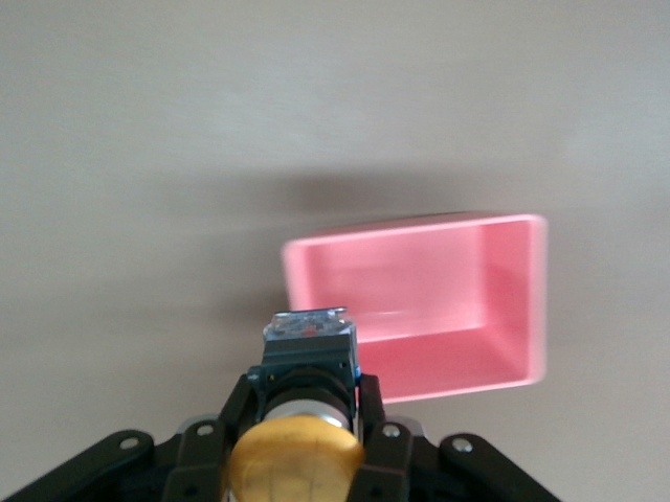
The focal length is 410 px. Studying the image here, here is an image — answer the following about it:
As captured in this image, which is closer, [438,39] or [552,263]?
[438,39]

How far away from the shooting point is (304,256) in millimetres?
297

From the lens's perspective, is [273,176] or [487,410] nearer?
[273,176]

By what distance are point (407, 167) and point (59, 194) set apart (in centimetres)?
24.7

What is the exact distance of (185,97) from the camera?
0.894 ft

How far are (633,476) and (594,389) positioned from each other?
103 mm

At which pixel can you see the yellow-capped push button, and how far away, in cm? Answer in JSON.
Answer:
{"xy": [297, 458], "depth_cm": 10.6}

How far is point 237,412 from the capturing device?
129 millimetres

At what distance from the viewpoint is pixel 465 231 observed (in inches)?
11.89

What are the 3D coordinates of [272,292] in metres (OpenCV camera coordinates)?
(-0.049, 0.030, 0.307)

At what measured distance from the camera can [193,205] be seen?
289 millimetres

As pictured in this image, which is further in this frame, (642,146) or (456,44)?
(642,146)

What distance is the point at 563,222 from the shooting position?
0.308 meters

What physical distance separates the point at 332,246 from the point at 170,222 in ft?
0.388

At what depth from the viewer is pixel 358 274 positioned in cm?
30.6

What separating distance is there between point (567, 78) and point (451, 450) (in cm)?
28.3

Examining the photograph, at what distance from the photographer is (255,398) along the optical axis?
0.149 metres

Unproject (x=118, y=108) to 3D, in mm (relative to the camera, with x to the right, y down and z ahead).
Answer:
(-148, -98, 271)
